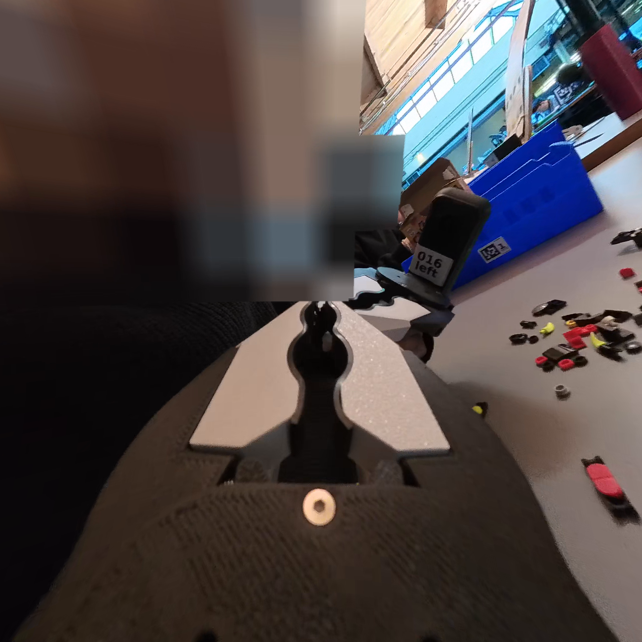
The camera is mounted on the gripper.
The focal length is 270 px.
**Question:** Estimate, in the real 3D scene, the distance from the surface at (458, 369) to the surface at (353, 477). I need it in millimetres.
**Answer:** 155

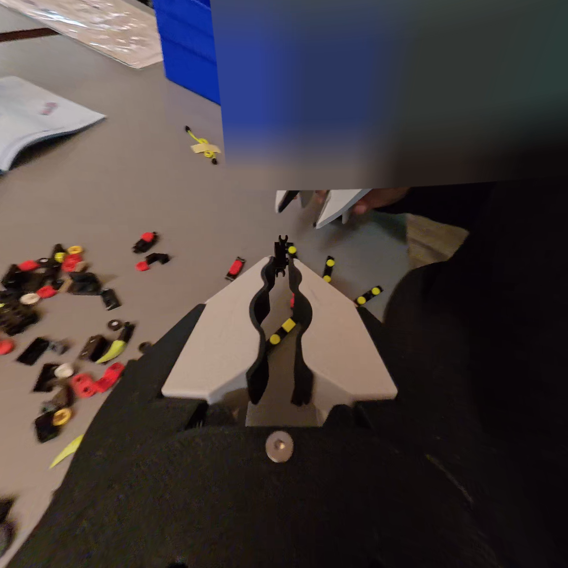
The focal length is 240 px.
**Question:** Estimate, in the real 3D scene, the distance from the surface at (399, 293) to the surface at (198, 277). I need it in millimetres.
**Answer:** 223

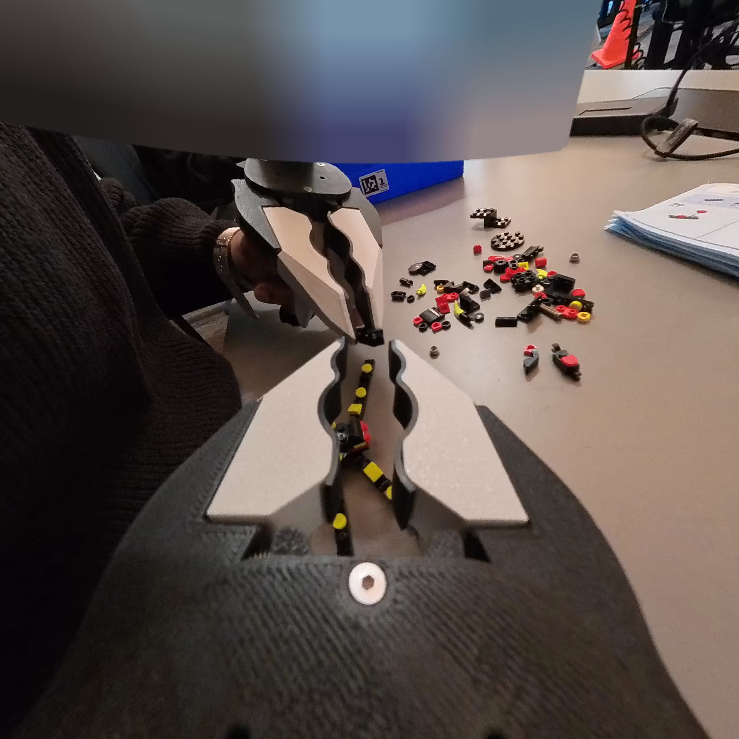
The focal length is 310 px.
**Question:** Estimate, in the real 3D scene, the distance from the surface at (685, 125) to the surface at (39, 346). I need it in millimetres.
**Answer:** 559

